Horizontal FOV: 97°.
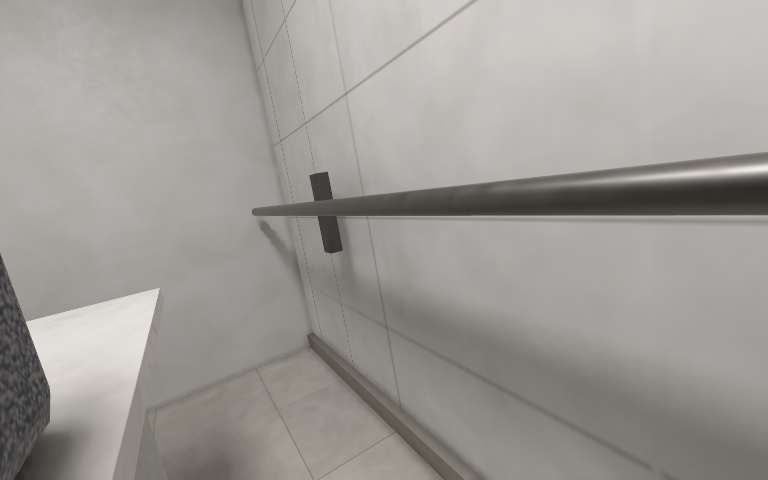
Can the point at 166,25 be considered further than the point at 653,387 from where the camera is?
Yes

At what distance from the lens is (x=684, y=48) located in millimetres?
490

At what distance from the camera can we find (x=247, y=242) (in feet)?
7.603

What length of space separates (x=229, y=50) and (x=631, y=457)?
8.860 feet

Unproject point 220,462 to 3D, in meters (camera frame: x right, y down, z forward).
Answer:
(-0.755, 1.027, 1.566)

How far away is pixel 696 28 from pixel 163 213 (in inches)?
93.83

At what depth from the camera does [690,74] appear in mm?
491

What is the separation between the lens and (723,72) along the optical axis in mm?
463

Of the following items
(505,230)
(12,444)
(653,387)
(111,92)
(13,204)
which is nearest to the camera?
(12,444)

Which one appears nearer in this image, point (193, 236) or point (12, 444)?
point (12, 444)

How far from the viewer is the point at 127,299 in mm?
1107

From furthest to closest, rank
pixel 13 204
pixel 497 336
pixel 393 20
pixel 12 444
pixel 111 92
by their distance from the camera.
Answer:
pixel 111 92 → pixel 13 204 → pixel 393 20 → pixel 497 336 → pixel 12 444

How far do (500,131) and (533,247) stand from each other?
0.911 ft

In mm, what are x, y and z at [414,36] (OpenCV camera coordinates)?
(85, -569, 948)

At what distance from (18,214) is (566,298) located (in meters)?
2.492

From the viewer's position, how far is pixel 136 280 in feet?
6.591

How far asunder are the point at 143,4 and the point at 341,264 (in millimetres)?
1887

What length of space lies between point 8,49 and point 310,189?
63.29 inches

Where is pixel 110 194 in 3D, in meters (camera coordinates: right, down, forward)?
(-1.551, -0.258, 1.923)

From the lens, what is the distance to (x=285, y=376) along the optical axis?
222.4cm

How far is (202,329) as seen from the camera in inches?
86.86

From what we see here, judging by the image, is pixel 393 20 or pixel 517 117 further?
pixel 393 20

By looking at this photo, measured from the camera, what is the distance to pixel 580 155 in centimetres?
64.5
